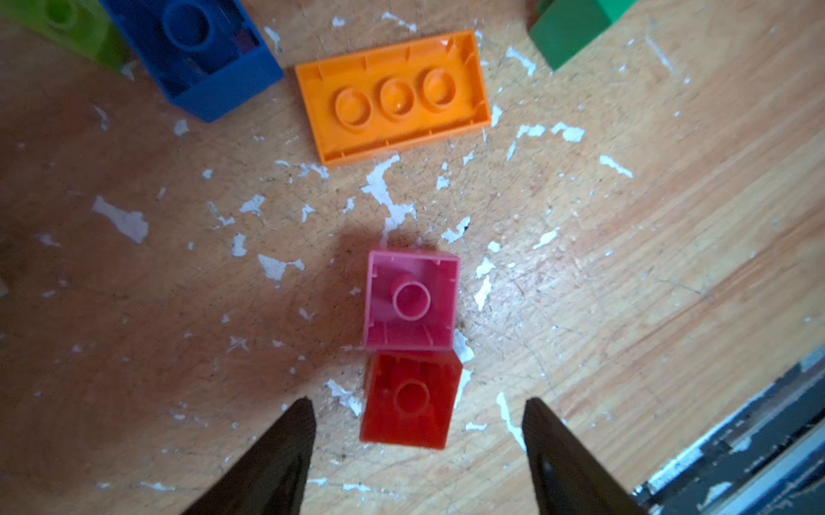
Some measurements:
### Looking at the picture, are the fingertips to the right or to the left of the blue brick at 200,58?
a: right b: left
a

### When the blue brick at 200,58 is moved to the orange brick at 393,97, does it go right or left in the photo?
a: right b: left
a

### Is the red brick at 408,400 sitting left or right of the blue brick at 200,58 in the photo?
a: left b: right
b

